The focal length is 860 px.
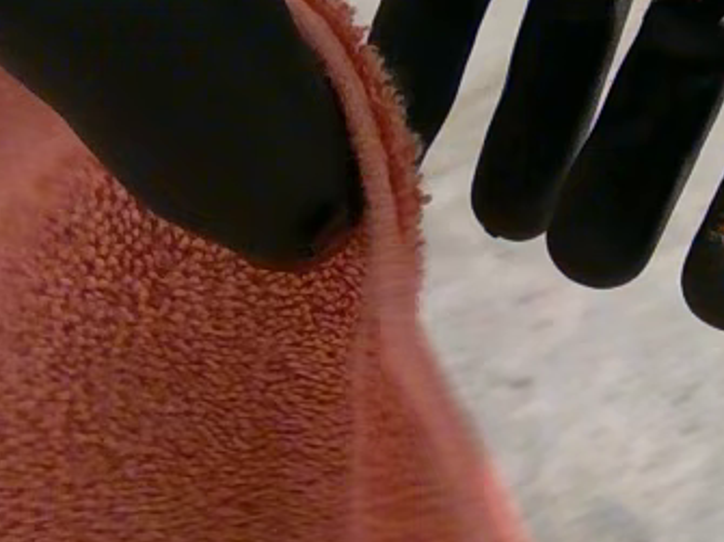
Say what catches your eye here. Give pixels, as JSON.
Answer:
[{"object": "towel", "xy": [117, 508]}]

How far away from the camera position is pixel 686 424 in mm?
535

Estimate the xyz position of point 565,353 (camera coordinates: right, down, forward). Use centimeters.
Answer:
(13.6, 5.5, 55.8)

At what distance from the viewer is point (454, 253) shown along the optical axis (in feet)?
1.935

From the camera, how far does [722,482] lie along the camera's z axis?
0.520 m

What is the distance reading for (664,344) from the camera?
0.556 metres

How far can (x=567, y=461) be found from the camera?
0.532m

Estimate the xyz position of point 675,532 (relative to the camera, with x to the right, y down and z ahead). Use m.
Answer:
(0.197, 0.165, 0.511)

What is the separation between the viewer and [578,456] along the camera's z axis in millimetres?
533

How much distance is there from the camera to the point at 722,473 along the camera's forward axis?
522 millimetres

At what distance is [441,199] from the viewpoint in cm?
60.9
